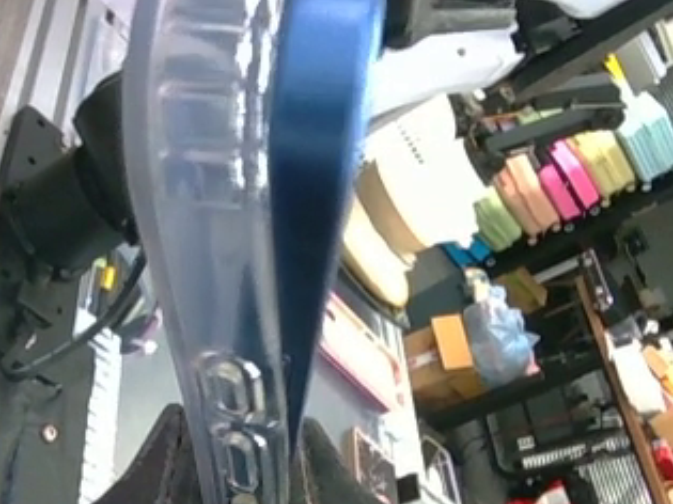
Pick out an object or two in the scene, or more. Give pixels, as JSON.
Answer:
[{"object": "transparent phone case", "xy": [216, 127]}]

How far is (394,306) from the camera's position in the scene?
97.6 centimetres

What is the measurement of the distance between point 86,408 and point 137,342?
8.1 centimetres

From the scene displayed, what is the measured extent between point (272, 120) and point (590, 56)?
0.509 metres

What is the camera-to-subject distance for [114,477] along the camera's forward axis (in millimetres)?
475

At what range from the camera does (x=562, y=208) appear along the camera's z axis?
4.905 metres

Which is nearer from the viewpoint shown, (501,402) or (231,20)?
(231,20)

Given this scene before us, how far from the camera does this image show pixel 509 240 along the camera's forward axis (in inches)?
196.94

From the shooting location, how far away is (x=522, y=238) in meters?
5.009

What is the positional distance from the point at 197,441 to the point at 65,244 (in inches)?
16.24

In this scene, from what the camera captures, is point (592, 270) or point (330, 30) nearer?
point (330, 30)

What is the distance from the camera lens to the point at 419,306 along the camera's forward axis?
12.430 ft

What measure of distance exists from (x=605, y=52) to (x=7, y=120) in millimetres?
382

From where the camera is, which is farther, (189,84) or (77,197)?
(77,197)

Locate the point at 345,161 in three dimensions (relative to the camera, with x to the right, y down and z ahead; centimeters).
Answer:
(0.1, -0.8, 7.3)

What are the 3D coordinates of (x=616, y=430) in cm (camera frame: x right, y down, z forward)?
(108.7, 69.9, 332.4)

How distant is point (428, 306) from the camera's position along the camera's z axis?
149.07 inches

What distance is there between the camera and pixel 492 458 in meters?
3.577
